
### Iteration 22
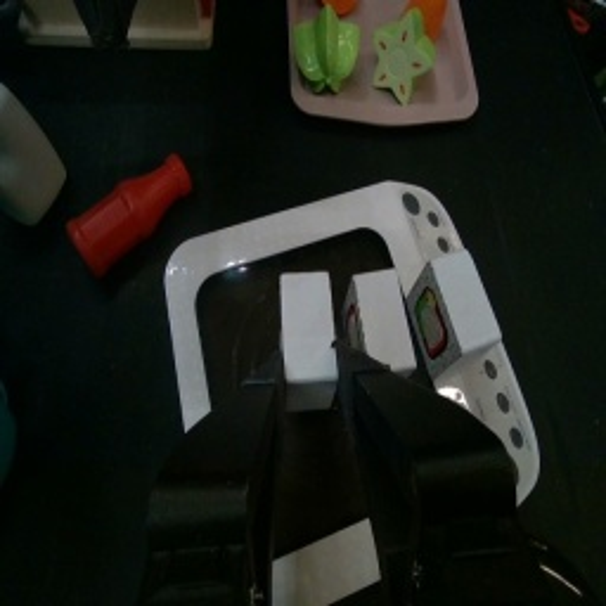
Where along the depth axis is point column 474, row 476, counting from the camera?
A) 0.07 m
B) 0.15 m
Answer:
A) 0.07 m

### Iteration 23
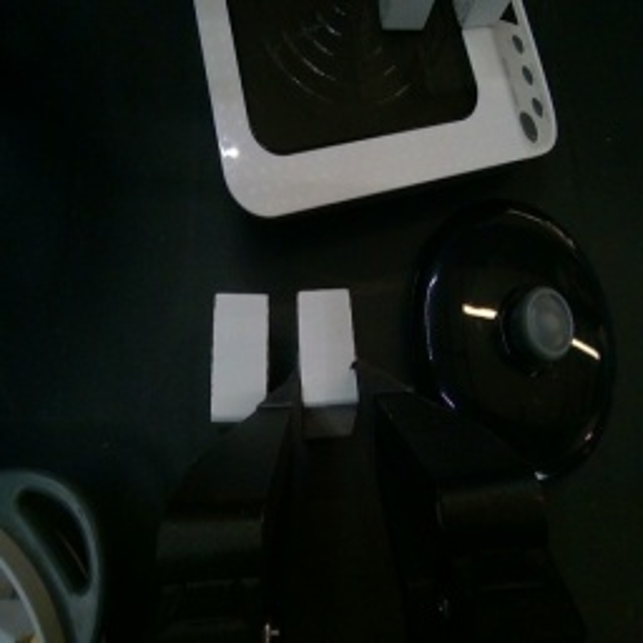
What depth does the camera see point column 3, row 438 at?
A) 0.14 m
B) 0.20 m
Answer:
A) 0.14 m
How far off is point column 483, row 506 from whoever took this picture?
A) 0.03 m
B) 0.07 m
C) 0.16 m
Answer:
B) 0.07 m
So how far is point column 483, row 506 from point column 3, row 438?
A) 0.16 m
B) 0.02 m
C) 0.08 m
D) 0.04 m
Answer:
A) 0.16 m
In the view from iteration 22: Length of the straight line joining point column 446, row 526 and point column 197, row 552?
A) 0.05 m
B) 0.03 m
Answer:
A) 0.05 m
